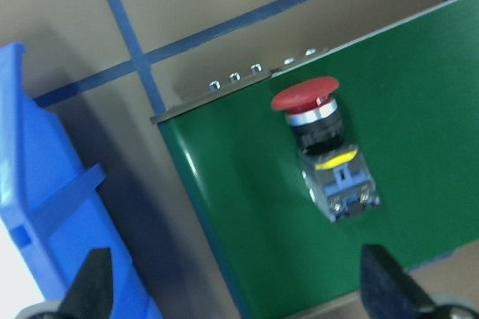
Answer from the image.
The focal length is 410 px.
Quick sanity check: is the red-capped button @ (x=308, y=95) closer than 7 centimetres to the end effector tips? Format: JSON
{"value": false}
